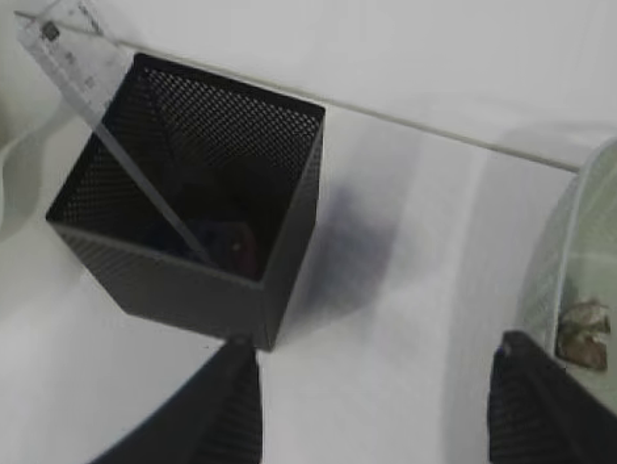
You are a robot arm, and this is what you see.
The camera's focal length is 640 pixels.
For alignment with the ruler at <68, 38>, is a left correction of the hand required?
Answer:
Yes.
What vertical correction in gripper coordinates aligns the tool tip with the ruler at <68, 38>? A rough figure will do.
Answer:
4 centimetres up.
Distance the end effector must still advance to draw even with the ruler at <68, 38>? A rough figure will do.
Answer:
11 centimetres.
